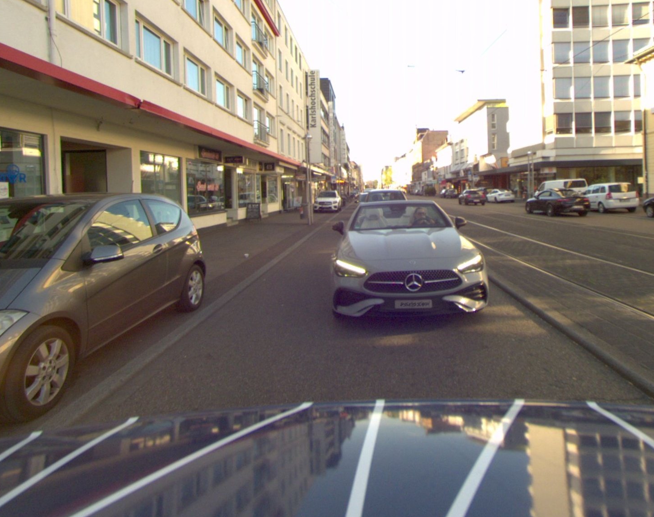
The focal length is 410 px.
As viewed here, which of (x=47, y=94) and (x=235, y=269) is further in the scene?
(x=235, y=269)

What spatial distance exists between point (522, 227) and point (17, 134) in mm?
14560

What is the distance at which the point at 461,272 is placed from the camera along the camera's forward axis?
442 cm

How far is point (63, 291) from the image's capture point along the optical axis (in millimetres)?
3640

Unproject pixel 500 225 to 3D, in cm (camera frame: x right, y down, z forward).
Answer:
(677, -125, 1517)

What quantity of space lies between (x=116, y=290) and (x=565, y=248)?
31.0 ft

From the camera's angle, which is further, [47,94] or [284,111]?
[284,111]

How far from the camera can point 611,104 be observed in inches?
1265

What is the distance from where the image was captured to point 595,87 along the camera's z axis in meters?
32.2

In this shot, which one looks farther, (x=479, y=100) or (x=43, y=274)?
(x=479, y=100)

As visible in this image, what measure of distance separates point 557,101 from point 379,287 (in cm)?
3779

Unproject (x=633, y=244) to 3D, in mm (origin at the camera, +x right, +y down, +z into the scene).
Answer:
(7927, -323, 9690)

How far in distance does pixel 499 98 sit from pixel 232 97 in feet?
163

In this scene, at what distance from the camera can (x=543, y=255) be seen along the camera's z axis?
8.82 m

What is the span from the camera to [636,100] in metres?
31.6

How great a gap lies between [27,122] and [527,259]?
10306 millimetres

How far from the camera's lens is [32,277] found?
3.51m

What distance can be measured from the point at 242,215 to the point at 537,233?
1411 centimetres

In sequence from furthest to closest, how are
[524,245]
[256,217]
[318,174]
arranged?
[318,174] → [256,217] → [524,245]

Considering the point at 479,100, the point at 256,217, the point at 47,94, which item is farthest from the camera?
the point at 479,100

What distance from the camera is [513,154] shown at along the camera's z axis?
4363 cm

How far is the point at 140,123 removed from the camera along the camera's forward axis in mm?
10028

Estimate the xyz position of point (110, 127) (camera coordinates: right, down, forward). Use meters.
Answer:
(-5.26, -3.31, 10.64)
